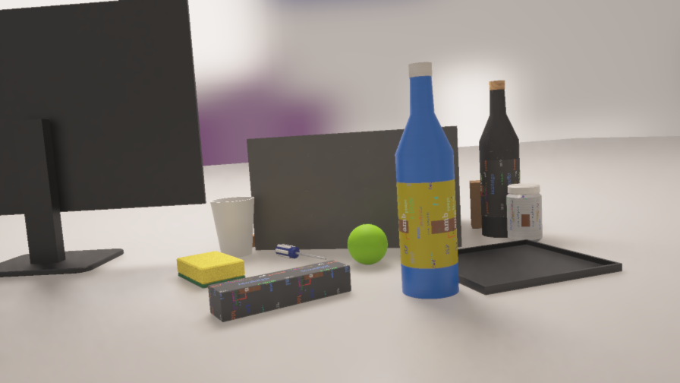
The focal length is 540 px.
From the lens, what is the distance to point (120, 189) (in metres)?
1.021

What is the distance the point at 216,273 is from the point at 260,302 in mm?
169

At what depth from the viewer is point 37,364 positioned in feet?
1.823

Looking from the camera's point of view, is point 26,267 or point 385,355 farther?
point 26,267

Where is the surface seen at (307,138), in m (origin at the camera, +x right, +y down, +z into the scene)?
(-0.061, -0.100, 1.015)

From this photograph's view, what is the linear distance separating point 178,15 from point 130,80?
15.1 centimetres

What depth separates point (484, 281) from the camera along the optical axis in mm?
741

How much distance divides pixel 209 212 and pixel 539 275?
3.843 feet

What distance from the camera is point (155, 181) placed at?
1016mm

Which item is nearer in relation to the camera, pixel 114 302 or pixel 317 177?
pixel 114 302

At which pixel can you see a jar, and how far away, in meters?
[524,212], 0.967 meters

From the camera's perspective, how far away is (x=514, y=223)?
3.215ft

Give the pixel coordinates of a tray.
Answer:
[525,266]

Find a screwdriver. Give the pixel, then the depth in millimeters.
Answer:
(292,252), 957 millimeters

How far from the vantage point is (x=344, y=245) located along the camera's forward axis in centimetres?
102.4

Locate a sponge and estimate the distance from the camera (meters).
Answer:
(210,268), 0.810 meters

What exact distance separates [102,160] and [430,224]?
0.667 m

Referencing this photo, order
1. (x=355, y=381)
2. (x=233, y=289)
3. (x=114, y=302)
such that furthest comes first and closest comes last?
(x=114, y=302), (x=233, y=289), (x=355, y=381)

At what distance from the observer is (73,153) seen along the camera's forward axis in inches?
40.06

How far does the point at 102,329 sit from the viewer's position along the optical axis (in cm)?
65.1

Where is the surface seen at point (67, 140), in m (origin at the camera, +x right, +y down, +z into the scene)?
(-0.515, -0.097, 1.015)
